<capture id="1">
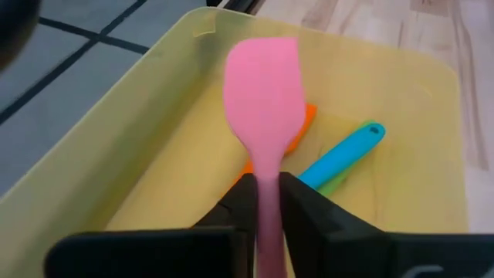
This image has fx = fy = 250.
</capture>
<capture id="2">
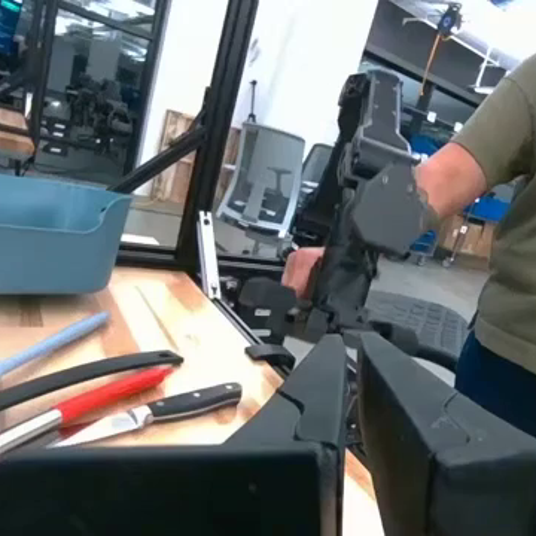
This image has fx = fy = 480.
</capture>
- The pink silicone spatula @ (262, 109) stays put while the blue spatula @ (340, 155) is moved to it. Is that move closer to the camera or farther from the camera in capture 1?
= closer
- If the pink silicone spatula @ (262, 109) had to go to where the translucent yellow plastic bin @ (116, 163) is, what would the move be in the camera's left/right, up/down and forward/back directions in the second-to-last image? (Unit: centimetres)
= left: 9.2, then down: 2.7, then forward: 6.6
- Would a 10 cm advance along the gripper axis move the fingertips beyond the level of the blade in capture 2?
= No.
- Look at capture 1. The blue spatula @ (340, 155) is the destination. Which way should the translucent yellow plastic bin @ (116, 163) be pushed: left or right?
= right
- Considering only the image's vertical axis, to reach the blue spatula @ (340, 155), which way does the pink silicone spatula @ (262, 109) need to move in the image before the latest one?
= down
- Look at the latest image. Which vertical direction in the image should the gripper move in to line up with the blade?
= down
